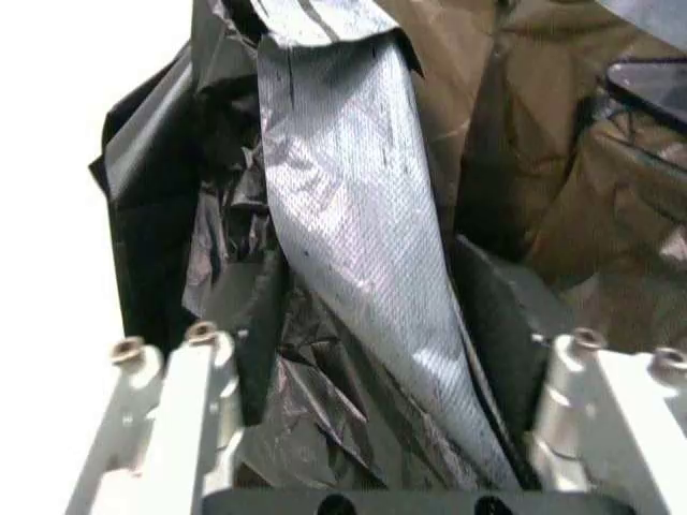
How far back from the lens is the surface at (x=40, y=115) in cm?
21.0 cm.
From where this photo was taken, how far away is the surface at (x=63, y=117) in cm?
21.3 cm.
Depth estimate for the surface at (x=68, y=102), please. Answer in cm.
21.2 cm.
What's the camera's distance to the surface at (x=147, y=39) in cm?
21.8 cm.
